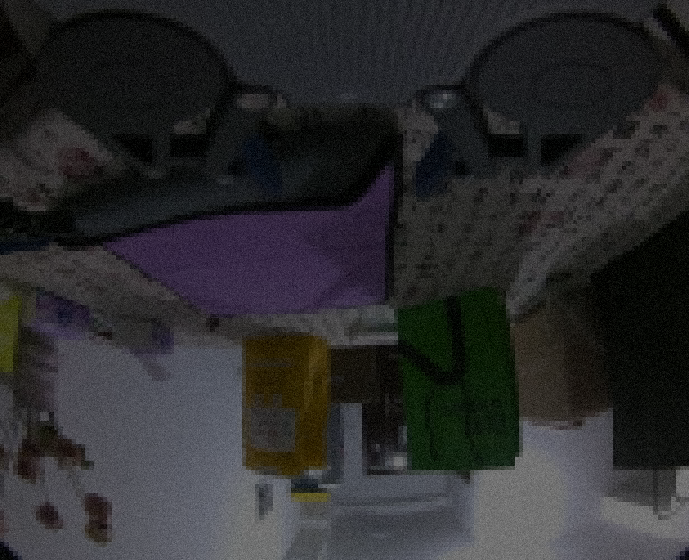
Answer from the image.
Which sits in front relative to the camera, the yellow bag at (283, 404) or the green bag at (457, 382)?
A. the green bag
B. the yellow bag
A
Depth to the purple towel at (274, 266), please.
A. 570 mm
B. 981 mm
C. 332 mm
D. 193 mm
C
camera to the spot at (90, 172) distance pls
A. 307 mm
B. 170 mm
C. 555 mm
B
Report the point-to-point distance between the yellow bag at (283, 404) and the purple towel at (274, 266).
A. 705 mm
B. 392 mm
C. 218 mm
B
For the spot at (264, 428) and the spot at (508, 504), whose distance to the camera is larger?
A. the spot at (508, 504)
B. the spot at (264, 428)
A
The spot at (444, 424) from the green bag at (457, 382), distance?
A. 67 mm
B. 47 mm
A
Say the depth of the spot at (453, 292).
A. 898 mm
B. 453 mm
B
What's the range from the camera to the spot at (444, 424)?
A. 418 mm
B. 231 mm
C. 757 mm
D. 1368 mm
A
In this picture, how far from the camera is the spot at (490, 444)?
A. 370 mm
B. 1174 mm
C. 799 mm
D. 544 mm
A
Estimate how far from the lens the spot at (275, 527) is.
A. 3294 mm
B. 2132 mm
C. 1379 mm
B
